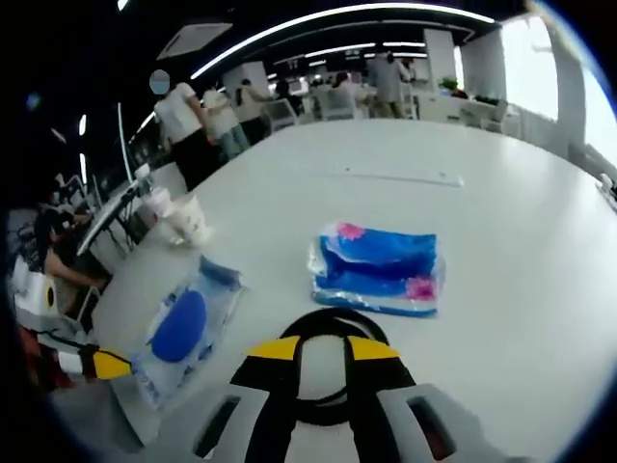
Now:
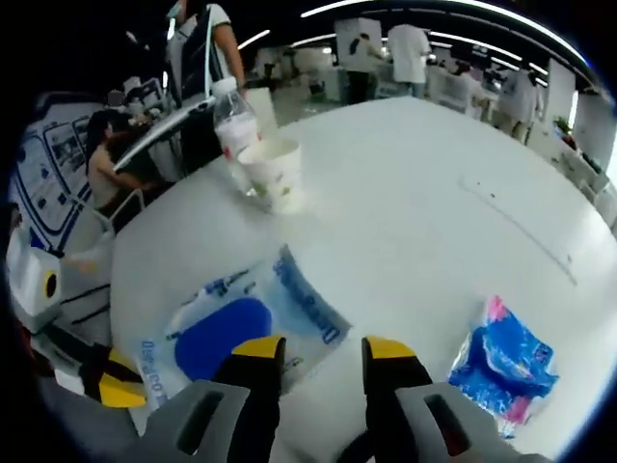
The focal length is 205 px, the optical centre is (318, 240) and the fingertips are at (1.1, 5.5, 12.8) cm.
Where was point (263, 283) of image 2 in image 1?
[194, 279]
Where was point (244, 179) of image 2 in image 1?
[170, 231]
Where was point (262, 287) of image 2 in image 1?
[194, 282]
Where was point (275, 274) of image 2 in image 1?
[199, 272]
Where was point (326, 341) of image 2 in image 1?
[232, 290]
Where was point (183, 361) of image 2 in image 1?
[159, 351]
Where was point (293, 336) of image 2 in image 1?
[214, 298]
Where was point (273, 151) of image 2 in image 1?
[182, 205]
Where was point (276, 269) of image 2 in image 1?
[199, 269]
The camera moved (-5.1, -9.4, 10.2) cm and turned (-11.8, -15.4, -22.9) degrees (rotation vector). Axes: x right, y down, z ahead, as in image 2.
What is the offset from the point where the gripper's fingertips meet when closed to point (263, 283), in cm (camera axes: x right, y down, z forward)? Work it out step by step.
In image 1: (194, 279)
Lens distortion: large, but it has little effect on this depth
Without the rotation = (194, 279) rotated by (11.8, 15.4, 22.9) degrees = (262, 200)
Shift in y = 200 - 283 = -83 px
Pixels from centre = 200 - 240 = -40 px
Depth = (focal length * move down - pixels from centre * move ahead) / shift = (205 * (-9.4) - (-40) * 10.2) / (-83) = (-1927 - (-408)) / (-83) = -1519 / (-83) = 18.3 cm
Right of the camera: about -5.1 cm
Down from the camera: about 4.0 cm
From the fingertips = (right, down, depth) - fingertips = (-5.1, 4.0, 18.3) - (1.1, 5.5, 12.8) = (-6.2, -1.5, 5.5) cm
Between the fingers? no
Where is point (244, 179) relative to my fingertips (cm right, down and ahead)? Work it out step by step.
In image 1: (170, 231)
Lens distortion: too large to triangulate
Depth by eye: about 26.7 cm
Right of the camera: about -10.4 cm
Down from the camera: about -8.5 cm
From the fingertips = (right, down, depth) - fingertips = (-10.4, -8.5, 26.7) - (1.1, 5.5, 12.8) = (-11.5, -14.0, 13.9) cm
Between the fingers? no
